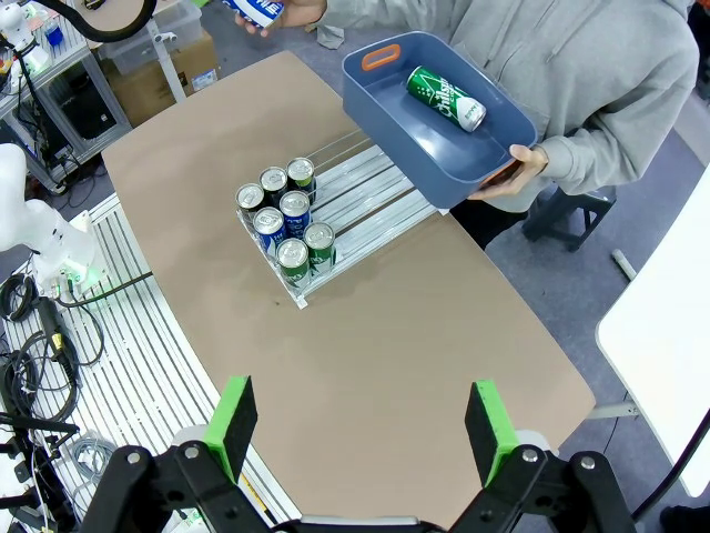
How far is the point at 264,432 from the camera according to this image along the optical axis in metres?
0.677

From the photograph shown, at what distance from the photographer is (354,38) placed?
2224 millimetres

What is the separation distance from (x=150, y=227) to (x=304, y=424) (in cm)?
53.5

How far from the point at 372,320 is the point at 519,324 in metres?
0.303

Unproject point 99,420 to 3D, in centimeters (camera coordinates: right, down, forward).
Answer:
(-60.7, 34.3, 77.3)

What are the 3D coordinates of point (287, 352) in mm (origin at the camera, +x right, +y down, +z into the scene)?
(-123, 142, 728)

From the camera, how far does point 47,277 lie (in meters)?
0.796

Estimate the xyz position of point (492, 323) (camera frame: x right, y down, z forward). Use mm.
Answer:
(275, 95, 759)

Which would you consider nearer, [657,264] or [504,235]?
[657,264]

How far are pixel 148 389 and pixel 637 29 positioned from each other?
3.810 feet

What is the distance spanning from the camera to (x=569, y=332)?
1699 mm

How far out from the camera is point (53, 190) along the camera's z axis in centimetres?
169.2

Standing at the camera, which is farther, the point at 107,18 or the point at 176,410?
the point at 107,18

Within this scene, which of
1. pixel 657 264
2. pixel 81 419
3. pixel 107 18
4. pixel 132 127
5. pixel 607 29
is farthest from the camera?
pixel 132 127

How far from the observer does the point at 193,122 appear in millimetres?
903

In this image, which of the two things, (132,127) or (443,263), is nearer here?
(443,263)

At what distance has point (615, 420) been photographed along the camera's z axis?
156.3cm

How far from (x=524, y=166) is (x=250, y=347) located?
0.569 meters

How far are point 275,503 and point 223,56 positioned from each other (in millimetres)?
2442

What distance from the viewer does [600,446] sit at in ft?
4.972

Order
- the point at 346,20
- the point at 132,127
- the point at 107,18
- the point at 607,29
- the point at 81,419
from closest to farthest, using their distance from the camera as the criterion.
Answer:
the point at 607,29 < the point at 346,20 < the point at 81,419 < the point at 107,18 < the point at 132,127

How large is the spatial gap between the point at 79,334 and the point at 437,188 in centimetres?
90.9

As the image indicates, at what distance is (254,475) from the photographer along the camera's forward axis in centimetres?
76.7
